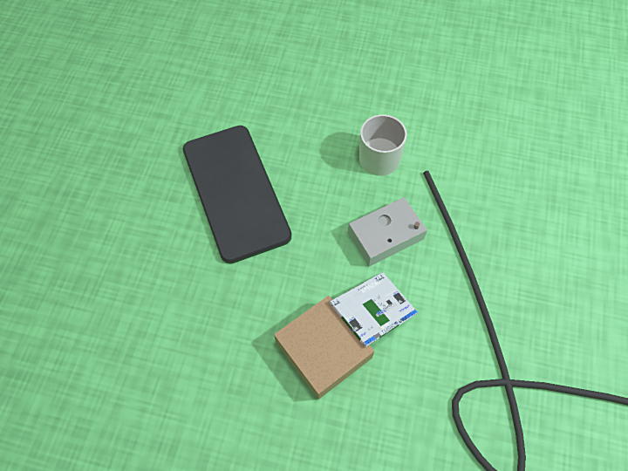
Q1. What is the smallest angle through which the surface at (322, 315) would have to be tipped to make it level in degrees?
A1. 0 deg

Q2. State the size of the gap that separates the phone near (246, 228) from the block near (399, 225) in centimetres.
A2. 5.8 cm

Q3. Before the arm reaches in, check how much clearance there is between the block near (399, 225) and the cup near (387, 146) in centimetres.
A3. 4.1 cm

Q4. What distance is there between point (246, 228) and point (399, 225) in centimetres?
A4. 15.6 cm

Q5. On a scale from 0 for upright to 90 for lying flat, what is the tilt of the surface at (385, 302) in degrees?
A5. 68 deg

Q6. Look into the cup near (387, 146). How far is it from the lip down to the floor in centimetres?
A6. 3.9 cm

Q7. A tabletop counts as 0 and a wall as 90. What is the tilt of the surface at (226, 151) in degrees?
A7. 0 deg

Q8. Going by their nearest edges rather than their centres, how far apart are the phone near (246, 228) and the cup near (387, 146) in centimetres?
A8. 10.1 cm

